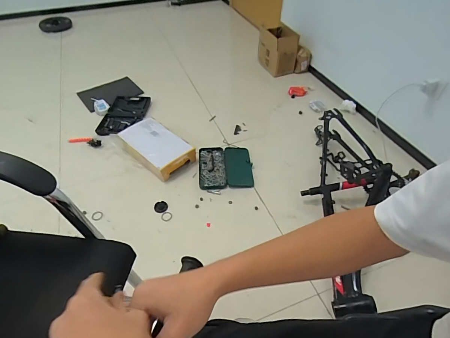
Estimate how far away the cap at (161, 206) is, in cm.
120.0
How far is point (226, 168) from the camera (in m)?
1.34
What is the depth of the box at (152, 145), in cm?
135.3
